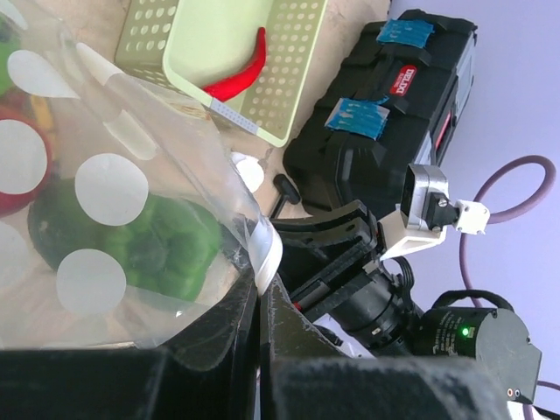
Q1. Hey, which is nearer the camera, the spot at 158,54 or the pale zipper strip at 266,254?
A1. the pale zipper strip at 266,254

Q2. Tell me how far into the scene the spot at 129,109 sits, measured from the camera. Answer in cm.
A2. 15.5 centimetres

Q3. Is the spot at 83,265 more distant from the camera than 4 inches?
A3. yes

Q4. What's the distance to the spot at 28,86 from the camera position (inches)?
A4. 6.0 inches

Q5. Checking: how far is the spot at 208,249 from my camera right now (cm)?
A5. 13.9 centimetres

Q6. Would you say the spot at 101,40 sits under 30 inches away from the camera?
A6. yes

